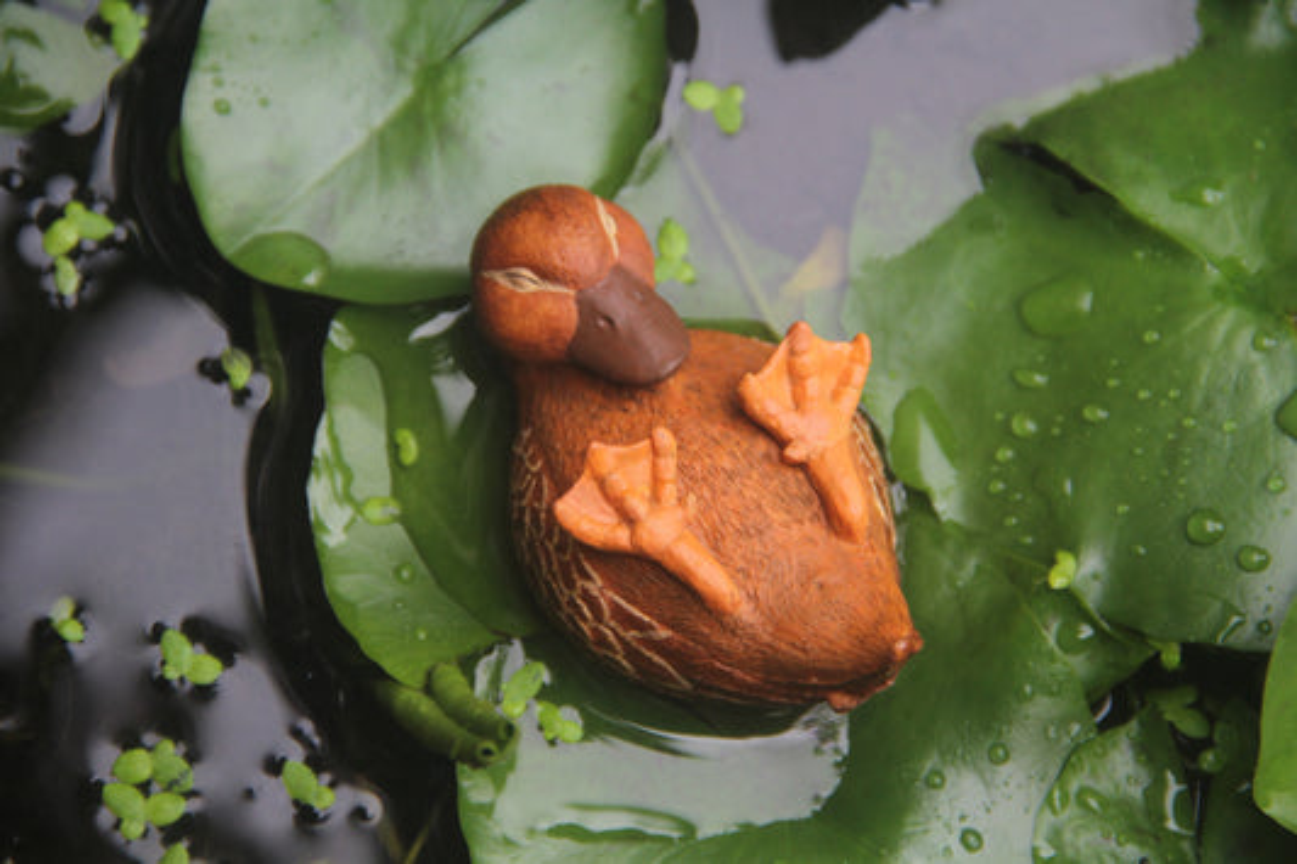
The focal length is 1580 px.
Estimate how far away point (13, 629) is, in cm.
34.8
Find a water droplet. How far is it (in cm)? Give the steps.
Pixel: (285, 259)
Opposite edges: (234, 254), (329, 266)
Apparent span = sqrt((329 - 234)^2 + (266 - 254)^2) = 96 px
Actual span: about 2.1 cm
Depth = focal length * actual span / apparent span = 1580 * 2.1 / 96 = 34.6 cm
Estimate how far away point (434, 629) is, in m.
0.351
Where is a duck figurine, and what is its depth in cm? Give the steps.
Pixel: (687, 473)
Opposite edges: (497, 210), (852, 707)
Apparent span = sqrt((852 - 497)^2 + (707 - 210)^2) = 611 px
Actual span: about 12.0 cm
Depth = focal length * actual span / apparent span = 1580 * 12.0 / 611 = 31.0 cm
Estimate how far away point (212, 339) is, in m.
0.364
